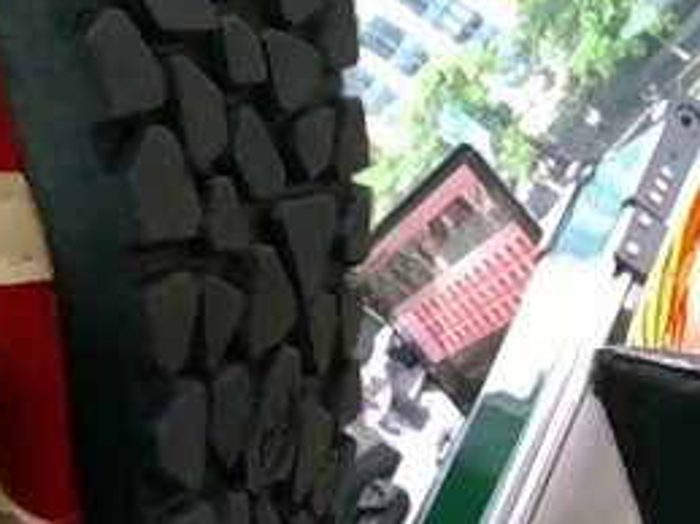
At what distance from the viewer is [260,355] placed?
11.9 centimetres

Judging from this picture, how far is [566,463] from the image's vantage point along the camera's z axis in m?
0.631

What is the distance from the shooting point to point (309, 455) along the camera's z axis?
0.441 feet

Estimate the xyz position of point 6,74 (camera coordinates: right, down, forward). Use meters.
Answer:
(-0.030, -0.017, 0.093)

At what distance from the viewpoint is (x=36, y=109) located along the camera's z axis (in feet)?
0.306

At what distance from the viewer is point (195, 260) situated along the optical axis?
10.6 centimetres

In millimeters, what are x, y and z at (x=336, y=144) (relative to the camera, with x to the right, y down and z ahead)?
(-2, -16, 145)

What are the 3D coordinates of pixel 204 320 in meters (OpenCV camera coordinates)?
(-0.015, 0.006, 0.106)

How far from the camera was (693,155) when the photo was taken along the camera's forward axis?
711mm

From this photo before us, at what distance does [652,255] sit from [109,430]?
0.611 metres

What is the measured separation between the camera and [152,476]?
0.101m

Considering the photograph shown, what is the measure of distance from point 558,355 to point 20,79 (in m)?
0.562

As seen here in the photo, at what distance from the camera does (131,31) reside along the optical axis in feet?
0.319

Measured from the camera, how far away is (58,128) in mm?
94
